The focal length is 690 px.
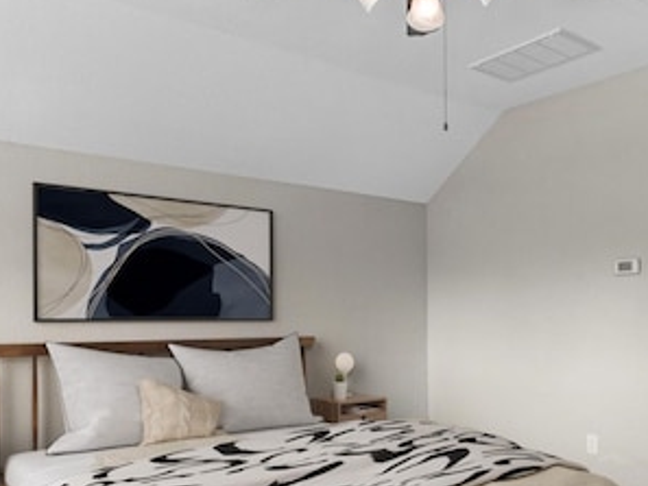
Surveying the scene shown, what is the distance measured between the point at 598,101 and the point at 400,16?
1601 millimetres

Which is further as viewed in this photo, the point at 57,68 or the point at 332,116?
the point at 332,116

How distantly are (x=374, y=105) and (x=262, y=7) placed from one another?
1.33 metres

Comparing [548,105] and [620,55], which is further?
[548,105]

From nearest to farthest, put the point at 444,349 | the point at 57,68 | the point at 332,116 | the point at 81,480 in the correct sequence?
the point at 81,480 < the point at 57,68 < the point at 332,116 < the point at 444,349

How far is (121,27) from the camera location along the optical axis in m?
3.62

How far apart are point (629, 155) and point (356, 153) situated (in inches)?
71.4

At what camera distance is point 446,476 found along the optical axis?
242cm

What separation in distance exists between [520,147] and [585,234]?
2.82 feet

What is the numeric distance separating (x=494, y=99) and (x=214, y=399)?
272 cm

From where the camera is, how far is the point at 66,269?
4.04m

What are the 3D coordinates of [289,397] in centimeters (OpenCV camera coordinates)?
(-19, 92, 406)

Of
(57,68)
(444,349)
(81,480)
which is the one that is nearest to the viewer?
(81,480)

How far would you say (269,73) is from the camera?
13.6ft

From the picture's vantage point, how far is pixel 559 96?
15.2ft

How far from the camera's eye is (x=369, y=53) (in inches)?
160

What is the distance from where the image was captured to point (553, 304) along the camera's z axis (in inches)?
179

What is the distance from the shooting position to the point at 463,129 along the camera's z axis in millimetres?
5098

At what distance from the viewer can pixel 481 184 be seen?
520 cm

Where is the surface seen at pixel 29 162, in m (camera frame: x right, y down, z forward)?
(-1.57, -0.41, 4.01)

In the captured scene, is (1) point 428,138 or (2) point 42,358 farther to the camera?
(1) point 428,138

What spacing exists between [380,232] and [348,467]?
9.63 feet

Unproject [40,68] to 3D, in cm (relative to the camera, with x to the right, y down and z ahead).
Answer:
(-137, -83, 368)
